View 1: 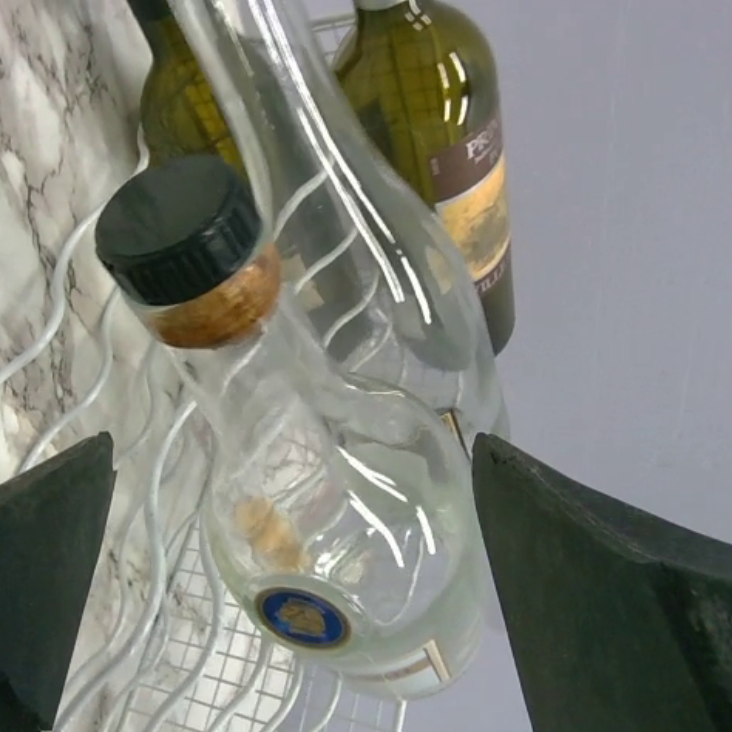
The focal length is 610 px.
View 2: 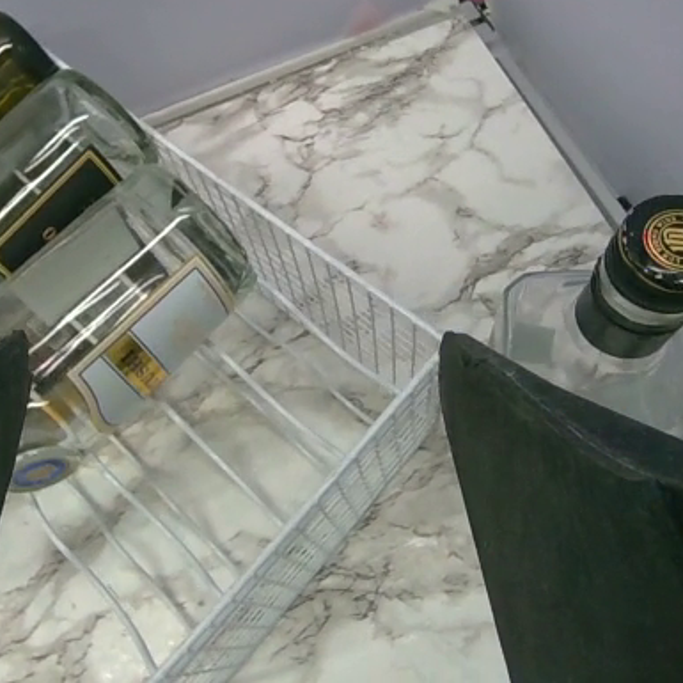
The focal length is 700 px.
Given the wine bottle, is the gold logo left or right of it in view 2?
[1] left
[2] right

2

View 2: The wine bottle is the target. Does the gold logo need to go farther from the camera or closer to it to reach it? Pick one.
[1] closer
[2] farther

2

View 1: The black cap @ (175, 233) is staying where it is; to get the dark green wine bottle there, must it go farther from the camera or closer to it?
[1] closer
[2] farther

1

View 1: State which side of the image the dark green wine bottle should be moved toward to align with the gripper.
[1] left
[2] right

1

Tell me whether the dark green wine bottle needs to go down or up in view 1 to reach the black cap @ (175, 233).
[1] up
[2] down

2

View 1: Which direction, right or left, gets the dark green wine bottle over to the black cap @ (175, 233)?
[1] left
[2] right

1

